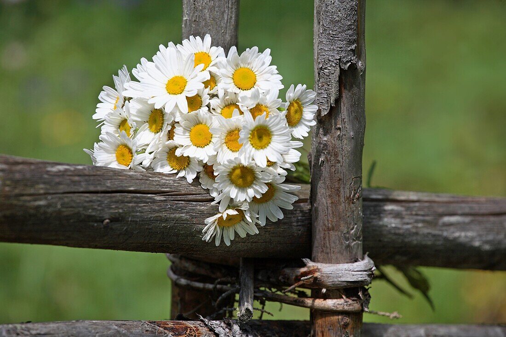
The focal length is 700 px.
Prompt: What is the distance between the camera and the bundle of white flowers (inches)? Reply in plain English.
Response: It's roughly 18.3 in from the lens.

Prompt: The spot at (216, 59) further away than the green leaf seen at (417, 282)?
Response: no

Prompt: closer one? the spot at (491, 237) / the spot at (329, 154)
Reply in plain English.
Response: The spot at (329, 154), by the look of it.

Prompt: In this photo, does the daisy flower seen at (169, 81) lie less than 10 in from the point the shot was taken from?
Response: no

Prompt: How far back from the lens is the spot at (322, 5) (inches)? Reply in plain English.
Response: About 19.2 in.

